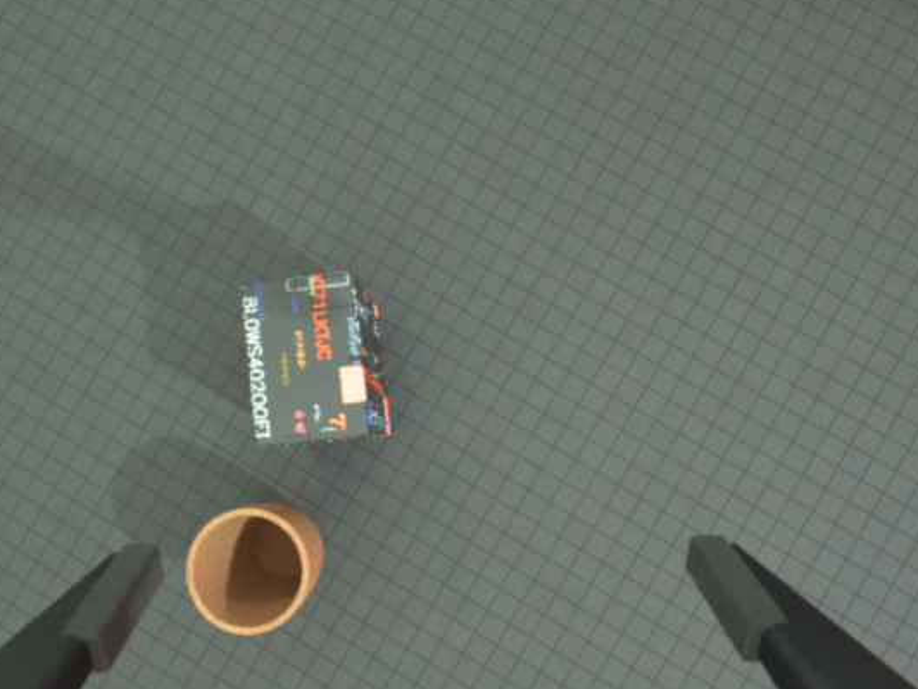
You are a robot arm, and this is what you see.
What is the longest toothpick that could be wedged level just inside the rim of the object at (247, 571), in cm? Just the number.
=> 4.6
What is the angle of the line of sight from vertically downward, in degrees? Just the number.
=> 8
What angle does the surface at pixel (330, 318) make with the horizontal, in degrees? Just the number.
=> 0
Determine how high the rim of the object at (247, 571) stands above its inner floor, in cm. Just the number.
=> 5.8
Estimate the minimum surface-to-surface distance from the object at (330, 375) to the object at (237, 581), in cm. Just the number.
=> 2.6
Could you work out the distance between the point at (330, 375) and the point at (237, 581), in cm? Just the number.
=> 11.8
